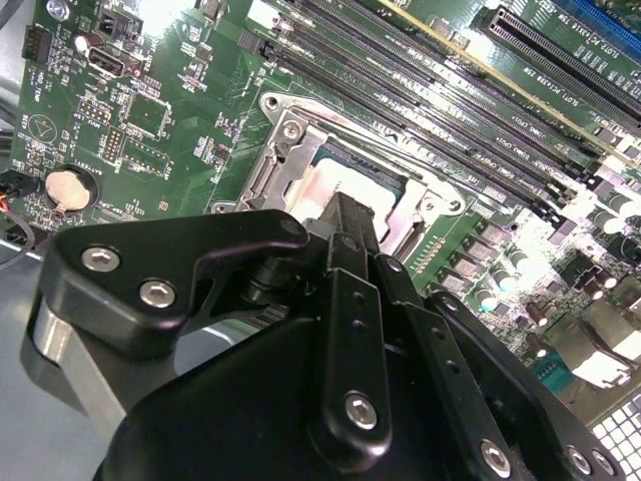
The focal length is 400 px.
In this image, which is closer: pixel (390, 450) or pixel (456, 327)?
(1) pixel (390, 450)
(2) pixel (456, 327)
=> 1
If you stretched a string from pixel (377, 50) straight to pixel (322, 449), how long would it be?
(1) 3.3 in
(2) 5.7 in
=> 2
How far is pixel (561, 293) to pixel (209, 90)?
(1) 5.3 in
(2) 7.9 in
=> 2
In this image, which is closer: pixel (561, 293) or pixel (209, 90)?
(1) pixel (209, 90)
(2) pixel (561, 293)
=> 1
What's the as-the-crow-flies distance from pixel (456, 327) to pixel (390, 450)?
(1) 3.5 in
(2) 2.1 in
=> 2
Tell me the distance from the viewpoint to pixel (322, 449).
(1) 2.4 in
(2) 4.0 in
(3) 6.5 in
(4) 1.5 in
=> 1
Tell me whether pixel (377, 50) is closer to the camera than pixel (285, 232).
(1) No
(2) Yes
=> 1
